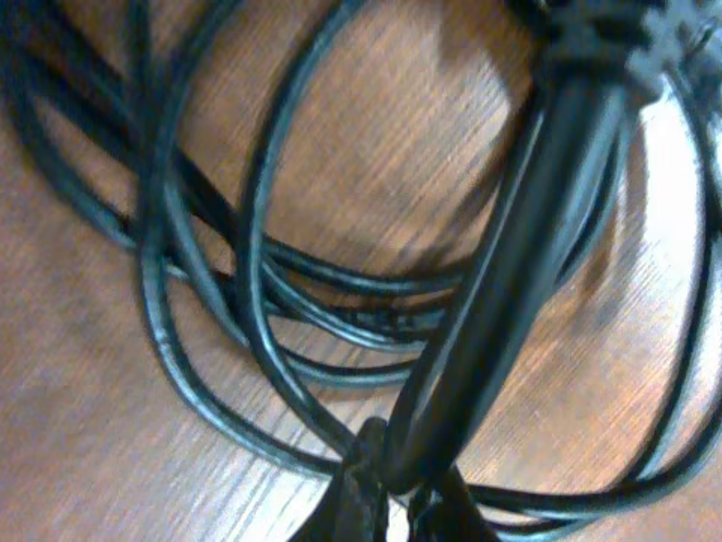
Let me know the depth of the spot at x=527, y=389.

The depth is 14.8 cm.

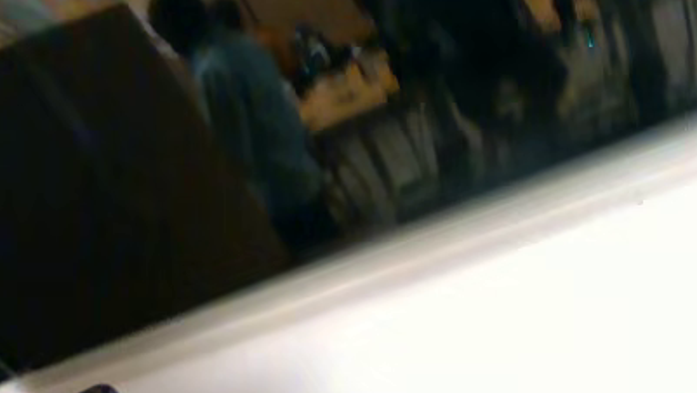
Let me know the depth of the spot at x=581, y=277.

The depth is 56.3 cm.

